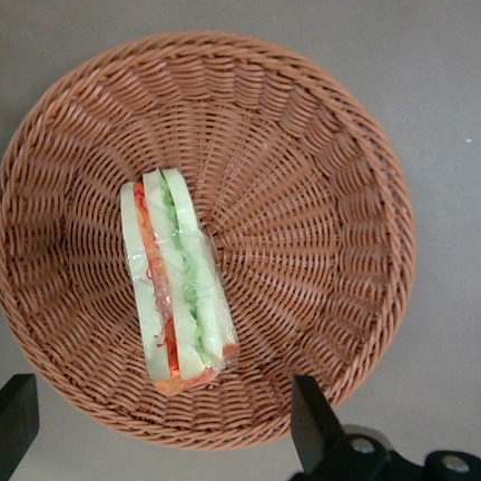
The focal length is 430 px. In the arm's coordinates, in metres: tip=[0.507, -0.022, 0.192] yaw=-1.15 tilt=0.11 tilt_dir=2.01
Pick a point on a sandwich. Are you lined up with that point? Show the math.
Sandwich: pixel (175, 287)
Spot straight below the gripper: (194, 310)
Error right in the picture ~ -0.012 m
Error up in the picture ~ 0.010 m
Picture right, in the arm's axes = (cos(yaw), sin(yaw)) = (cos(-1.15), sin(-1.15)) = (0.408, -0.913)
Picture up, in the arm's axes = (-sin(yaw), cos(yaw)) = (0.913, 0.408)
Move = error right * picture right + error up * picture up = -0.012 * (0.408, -0.913) + 0.010 * (0.913, 0.408) = (0.004, 0.015) m
New position = tip + move = (0.507, -0.022) + (0.004, 0.015) = (0.511, -0.007) m
Distance to move = sqrt(0.004**2 + 0.015**2) = 0.016 m
Lined up (within 0.02 m)? 0.016 < 0.02, so yes
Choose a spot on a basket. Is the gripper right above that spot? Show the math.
Basket: pixel (331, 193)
Spot straight below the gripper: (194, 310)
Error right in the picture ~ 0.091 m
Error up in the picture ~ 0.061 m
Picture right, in the arm's axes = (cos(yaw), sin(yaw)) = (cos(-1.15), sin(-1.15)) = (0.408, -0.913)
Picture up, in the arm's axes = (-sin(yaw), cos(yaw)) = (0.913, 0.408)
Move = error right * picture right + error up * picture up = 0.091 * (0.408, -0.913) + 0.061 * (0.913, 0.408) = (0.093, -0.058) m
New position = tip + move = (0.507, -0.022) + (0.093, -0.058) = (0.600, -0.080) m
Distance to move = sqrt(0.093**2 + (-0.058)**2) = 0.110 m
Lined up (within 0.02 m)? 0.110 >= 0.02, so no
